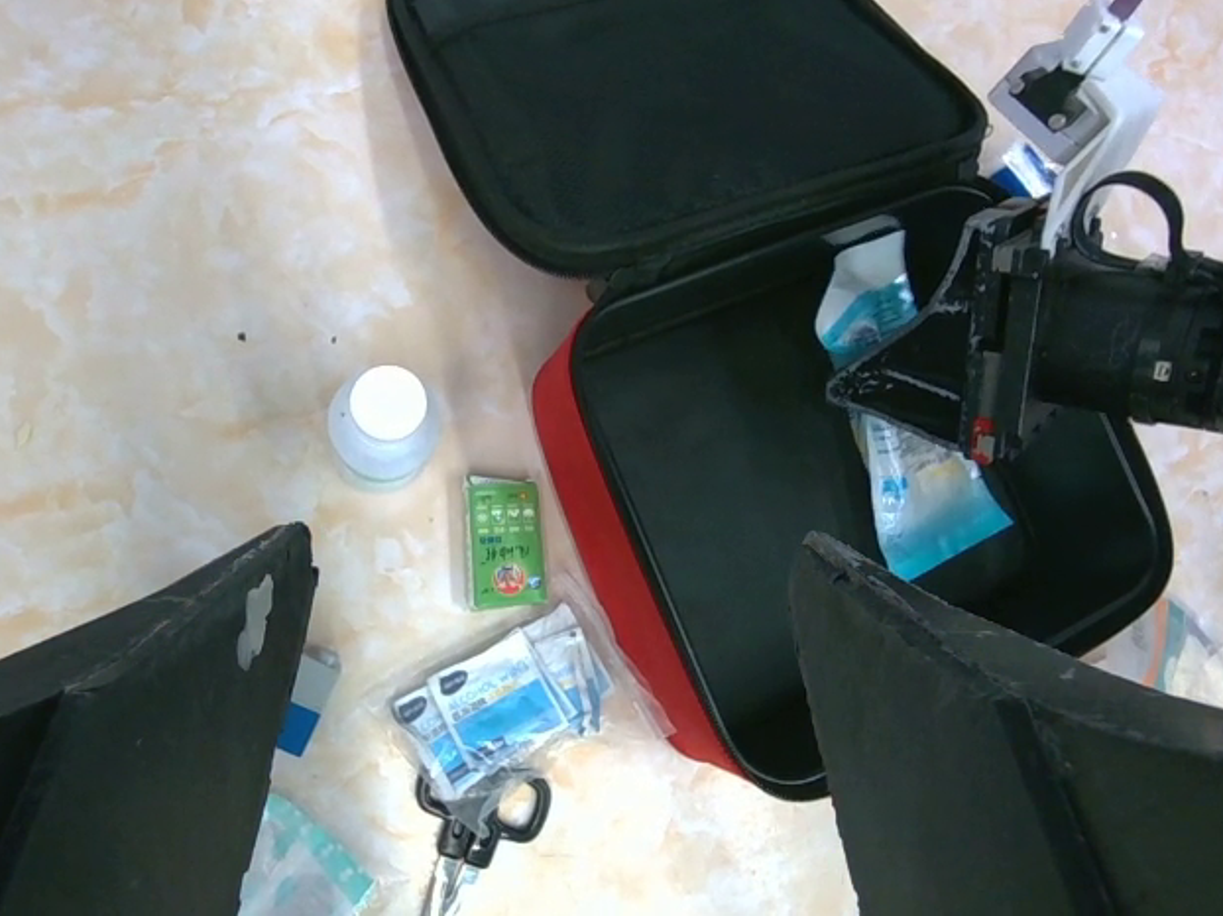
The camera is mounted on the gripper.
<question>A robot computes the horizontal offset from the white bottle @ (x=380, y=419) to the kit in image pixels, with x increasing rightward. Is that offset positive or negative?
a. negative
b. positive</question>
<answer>b</answer>
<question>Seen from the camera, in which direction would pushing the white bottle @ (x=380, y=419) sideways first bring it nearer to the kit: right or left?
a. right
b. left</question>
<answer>a</answer>
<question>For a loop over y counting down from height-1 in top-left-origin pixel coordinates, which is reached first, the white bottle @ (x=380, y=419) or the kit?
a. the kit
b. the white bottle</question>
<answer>b</answer>
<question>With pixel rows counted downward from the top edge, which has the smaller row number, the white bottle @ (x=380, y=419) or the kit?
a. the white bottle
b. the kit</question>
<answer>b</answer>
